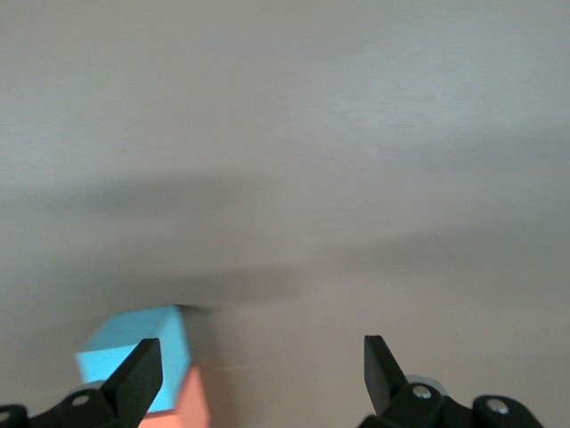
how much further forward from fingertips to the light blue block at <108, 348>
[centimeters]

7.8 centimeters.

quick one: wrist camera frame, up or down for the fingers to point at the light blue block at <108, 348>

Down.

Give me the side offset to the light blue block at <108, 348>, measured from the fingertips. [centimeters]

11.7 centimeters to the left.

